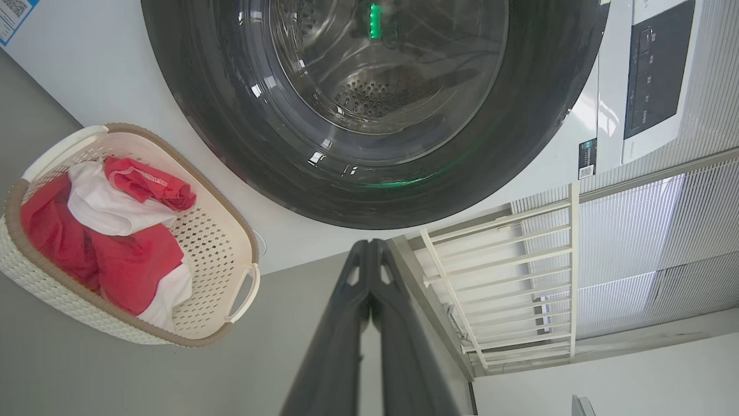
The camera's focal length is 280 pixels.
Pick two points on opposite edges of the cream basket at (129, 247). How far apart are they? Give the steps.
Actual span ≈ 24.9 cm
Endpoints: (75, 318), (193, 166)
Span in the image = √((193 - 75)² + (318 - 166)²) = 192 px
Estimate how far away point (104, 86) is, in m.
0.403
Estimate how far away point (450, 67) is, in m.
0.367
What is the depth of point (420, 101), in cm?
40.3
